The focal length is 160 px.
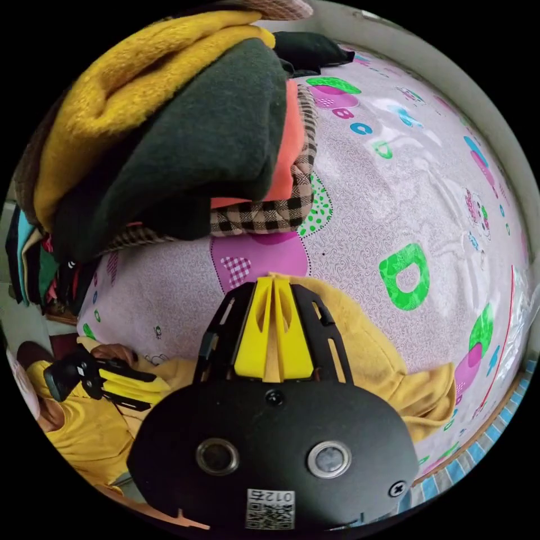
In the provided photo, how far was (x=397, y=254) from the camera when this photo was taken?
0.631 ft

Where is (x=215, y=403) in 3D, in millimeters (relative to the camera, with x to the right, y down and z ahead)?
(-19, 44, 40)

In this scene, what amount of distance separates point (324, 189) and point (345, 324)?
19.7cm

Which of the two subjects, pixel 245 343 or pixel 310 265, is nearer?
pixel 245 343

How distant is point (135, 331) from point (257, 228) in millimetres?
381

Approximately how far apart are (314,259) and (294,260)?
28mm

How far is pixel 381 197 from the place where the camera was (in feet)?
0.652

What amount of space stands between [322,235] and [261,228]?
0.091 metres

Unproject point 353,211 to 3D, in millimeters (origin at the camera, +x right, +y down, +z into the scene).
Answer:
(125, -93, 207)

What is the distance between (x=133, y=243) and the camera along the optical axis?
225 millimetres

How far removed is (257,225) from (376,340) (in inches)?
7.61

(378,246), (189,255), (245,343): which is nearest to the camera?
(245,343)

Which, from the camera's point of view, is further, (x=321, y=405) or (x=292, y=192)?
(x=292, y=192)

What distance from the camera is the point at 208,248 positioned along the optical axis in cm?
24.8

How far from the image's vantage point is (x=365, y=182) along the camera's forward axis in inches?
8.04

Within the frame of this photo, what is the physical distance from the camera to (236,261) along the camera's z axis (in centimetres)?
23.8

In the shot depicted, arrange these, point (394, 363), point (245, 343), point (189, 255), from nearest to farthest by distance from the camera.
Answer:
point (245, 343), point (394, 363), point (189, 255)

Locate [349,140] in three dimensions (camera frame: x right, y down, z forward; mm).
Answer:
(147, -248, 209)

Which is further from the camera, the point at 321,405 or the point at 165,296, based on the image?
the point at 165,296

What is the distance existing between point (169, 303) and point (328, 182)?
352mm

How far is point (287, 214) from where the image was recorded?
0.545ft

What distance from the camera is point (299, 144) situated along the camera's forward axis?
112 millimetres

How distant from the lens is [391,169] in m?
0.194
